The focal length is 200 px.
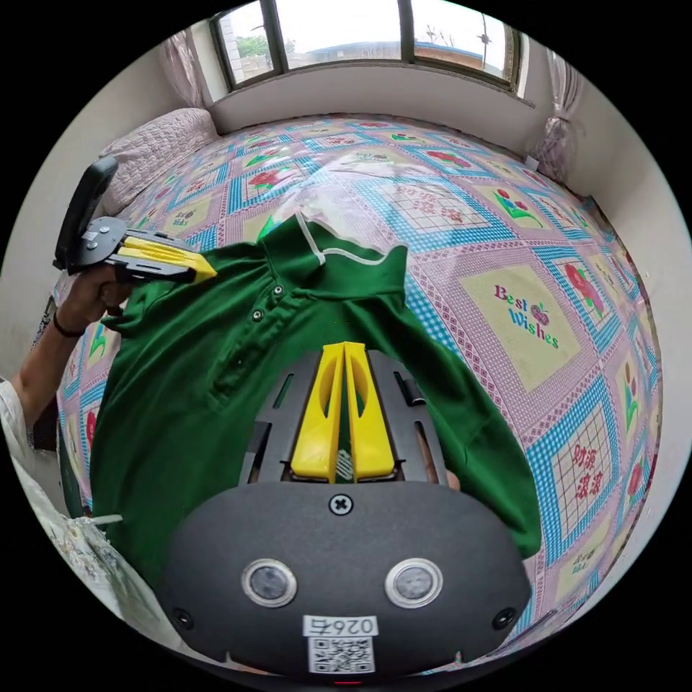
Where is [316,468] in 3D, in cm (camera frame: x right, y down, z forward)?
(-1.0, 3.8, 5.9)

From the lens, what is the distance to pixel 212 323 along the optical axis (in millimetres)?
240

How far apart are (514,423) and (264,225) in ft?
1.706

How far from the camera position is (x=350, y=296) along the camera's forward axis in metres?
0.244

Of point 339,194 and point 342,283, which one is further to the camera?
point 339,194

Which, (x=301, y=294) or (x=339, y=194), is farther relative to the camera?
(x=339, y=194)

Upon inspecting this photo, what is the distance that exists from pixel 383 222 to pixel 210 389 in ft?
1.216

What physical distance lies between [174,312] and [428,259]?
411 mm

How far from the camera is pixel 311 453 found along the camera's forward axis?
2.51 inches

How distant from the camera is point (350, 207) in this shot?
0.334 metres

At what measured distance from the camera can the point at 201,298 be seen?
25.8 centimetres

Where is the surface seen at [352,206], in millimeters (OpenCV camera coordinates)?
(7, -278, 336)

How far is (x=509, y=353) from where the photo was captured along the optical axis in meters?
0.221

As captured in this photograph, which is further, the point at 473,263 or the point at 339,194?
the point at 339,194

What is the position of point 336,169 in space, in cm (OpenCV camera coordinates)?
(-3.2, -47.4, 40.6)

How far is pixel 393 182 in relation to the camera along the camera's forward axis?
0.366 meters

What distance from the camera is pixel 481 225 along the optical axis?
1.011ft

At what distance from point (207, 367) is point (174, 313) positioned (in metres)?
0.126

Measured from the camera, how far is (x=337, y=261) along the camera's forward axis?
266mm

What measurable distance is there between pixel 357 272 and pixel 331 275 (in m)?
0.035

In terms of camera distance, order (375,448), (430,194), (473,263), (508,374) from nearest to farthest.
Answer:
(375,448)
(508,374)
(473,263)
(430,194)

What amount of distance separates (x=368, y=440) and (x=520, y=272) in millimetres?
396

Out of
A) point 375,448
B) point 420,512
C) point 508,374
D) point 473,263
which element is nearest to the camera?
point 420,512
